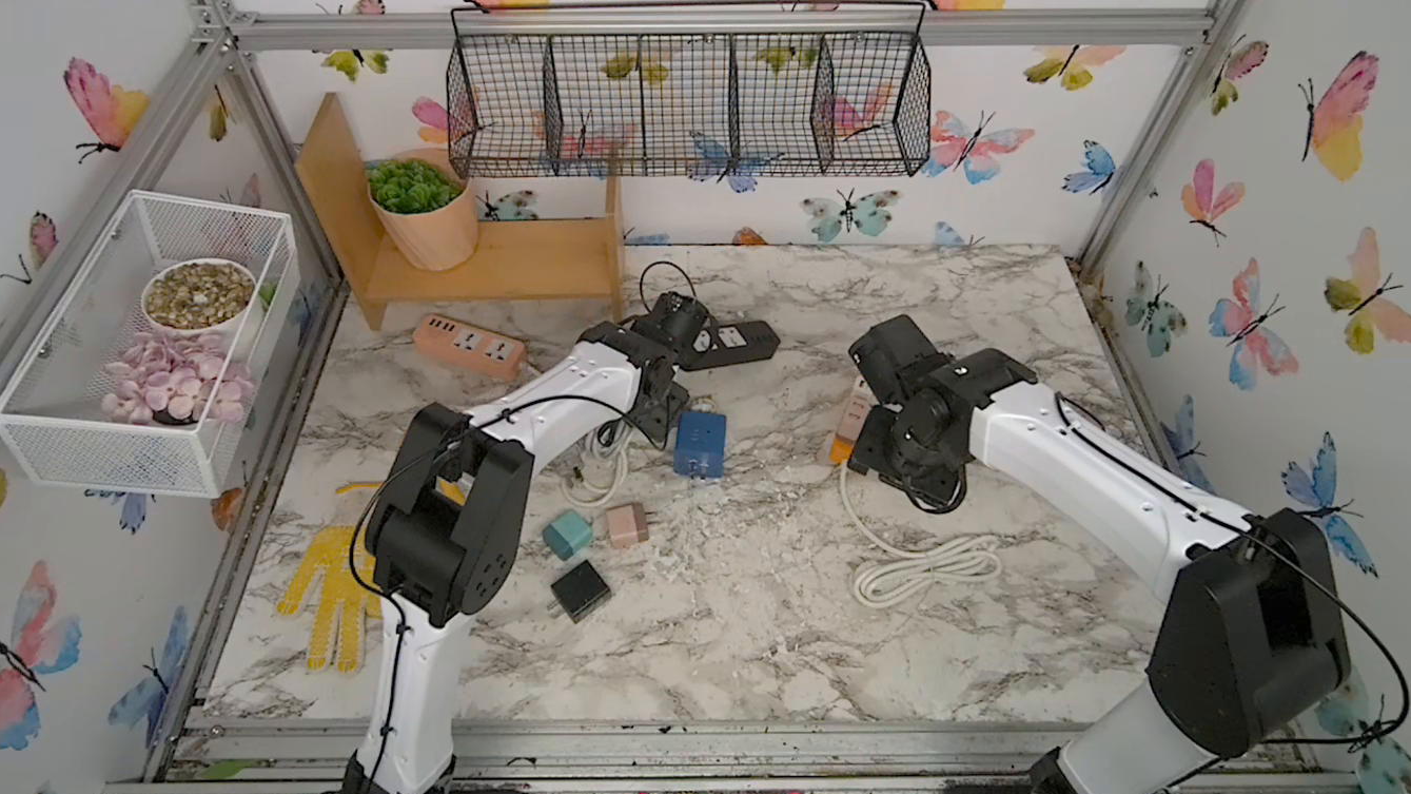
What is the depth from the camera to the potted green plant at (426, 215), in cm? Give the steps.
Edges: (378, 215), (475, 215)
Real size ≈ 12.3 cm
Size in the image = 475 - 378 = 97 px
Focal length ≈ 790 px
Distance = focal length * real size / size in the image = 790 * 12.3 / 97 = 100.2 cm
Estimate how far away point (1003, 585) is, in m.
0.908
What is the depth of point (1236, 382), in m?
0.946
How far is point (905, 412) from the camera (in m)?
0.653
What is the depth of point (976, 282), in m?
1.205
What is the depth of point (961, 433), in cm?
61.5
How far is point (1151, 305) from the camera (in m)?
1.123
